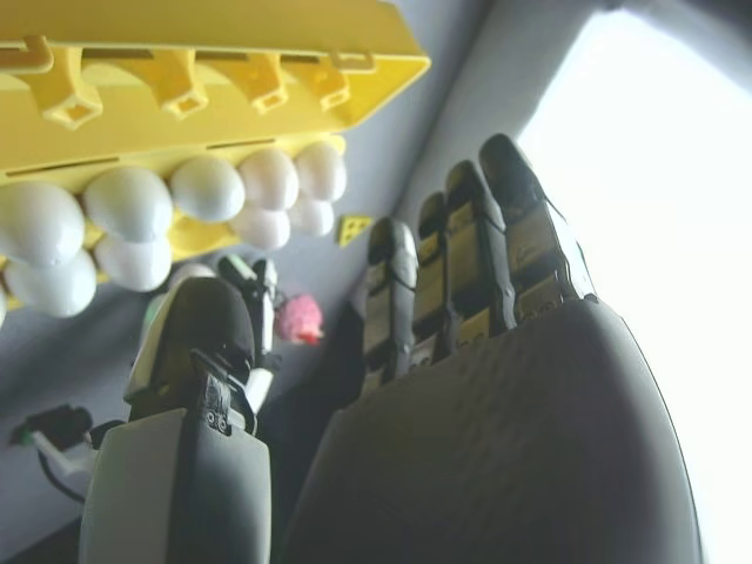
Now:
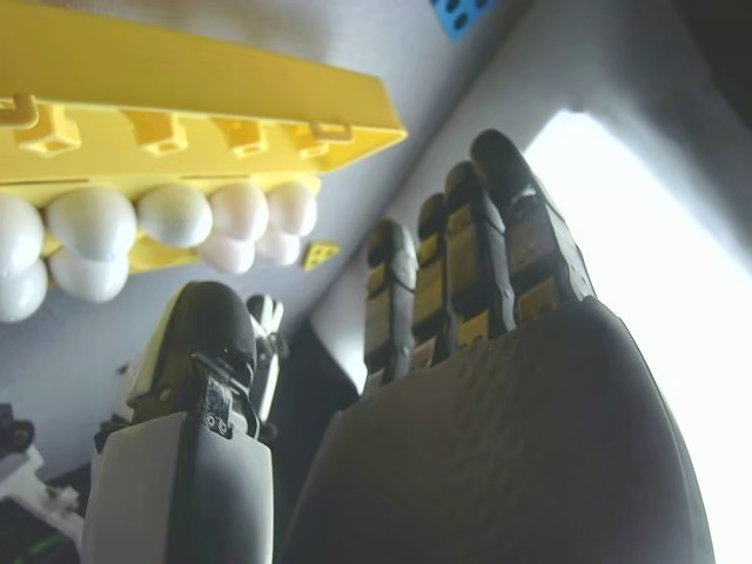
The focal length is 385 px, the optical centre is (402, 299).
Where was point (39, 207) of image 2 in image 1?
[75, 193]
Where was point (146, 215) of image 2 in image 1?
[179, 192]
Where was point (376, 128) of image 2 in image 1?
[399, 54]
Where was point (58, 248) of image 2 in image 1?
[100, 237]
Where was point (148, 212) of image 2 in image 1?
[181, 188]
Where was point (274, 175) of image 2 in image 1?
[299, 136]
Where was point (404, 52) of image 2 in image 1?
out of view
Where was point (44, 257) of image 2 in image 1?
[88, 249]
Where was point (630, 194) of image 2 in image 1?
[686, 92]
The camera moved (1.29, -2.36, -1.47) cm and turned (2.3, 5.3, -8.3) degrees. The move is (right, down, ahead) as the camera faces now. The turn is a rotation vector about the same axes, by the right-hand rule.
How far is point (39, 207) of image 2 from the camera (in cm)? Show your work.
Same point in image 1: (75, 193)
Lens distortion: small
Without the rotation = (75, 193) rotated by (-2.3, -5.3, 8.3) degrees = (33, 149)
Shift in y = 149 − 207 = -58 px
Pixels from centre = 149 − 299 = -150 px
Depth = (focal length × move down − pixels from centre × move ahead) ÷ shift = (385 × (-2.36) − (-150) × (-1.47)) ÷ (-58) = (-908.6 − 220.5) ÷ (-58) = -1129.1 ÷ (-58) = 19.5 cm
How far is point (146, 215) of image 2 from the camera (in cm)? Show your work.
Same point in image 1: (179, 192)
Lens distortion: small
Without the rotation = (179, 192) rotated by (-2.3, -5.3, 8.3) degrees = (150, 168)
Shift in y = 168 − 215 = -47 px
Pixels from centre = 168 − 299 = -131 px
Depth = (focal length × move down − pixels from centre × move ahead) ÷ shift = (385 × (-2.36) − (-131) × (-1.47)) ÷ (-47) = (-908.6 − 192.57) ÷ (-47) = -1101.17 ÷ (-47) = 23.4 cm
